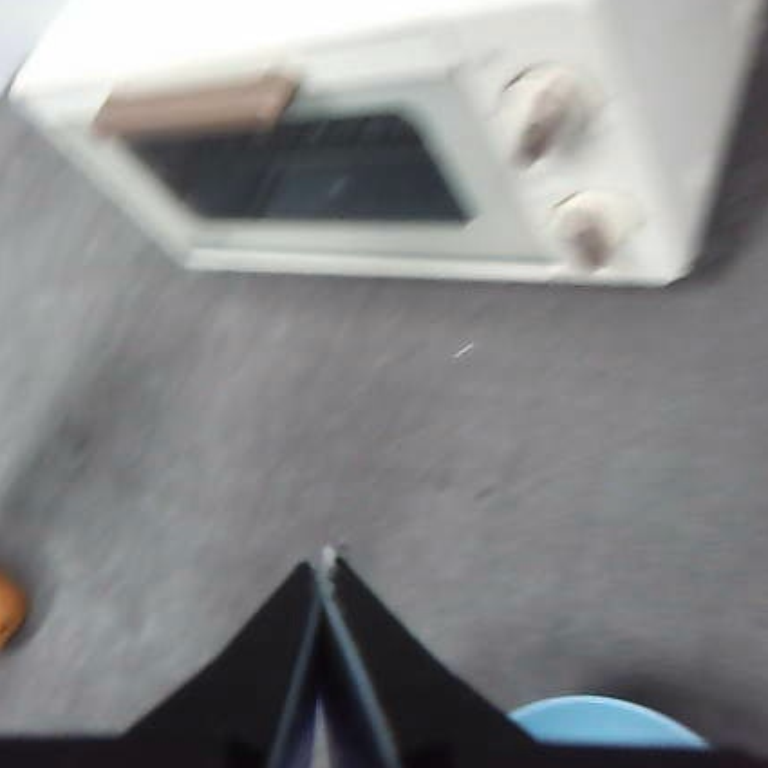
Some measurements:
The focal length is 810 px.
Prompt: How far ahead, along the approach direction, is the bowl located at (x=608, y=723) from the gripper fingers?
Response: 144 millimeters

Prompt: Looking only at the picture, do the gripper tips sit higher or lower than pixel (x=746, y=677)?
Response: higher

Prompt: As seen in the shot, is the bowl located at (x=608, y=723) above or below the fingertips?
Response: below

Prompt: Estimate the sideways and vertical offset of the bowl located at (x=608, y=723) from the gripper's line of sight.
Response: 111 millimeters right, then 157 millimeters down

